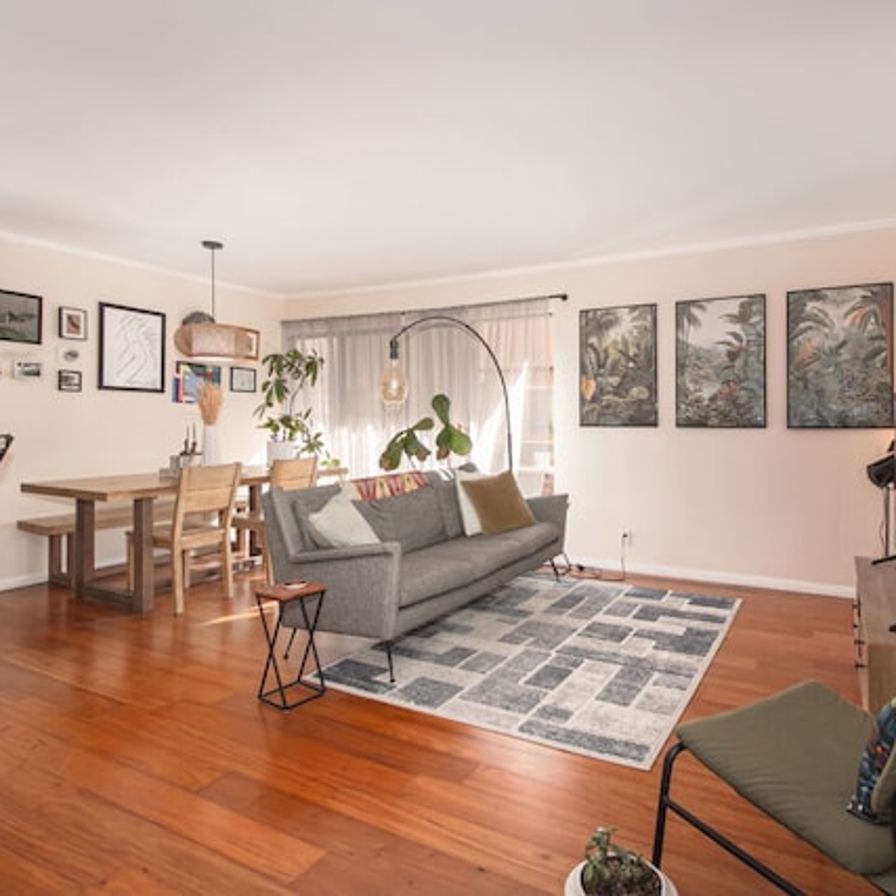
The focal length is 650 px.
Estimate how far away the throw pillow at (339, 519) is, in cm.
332.8
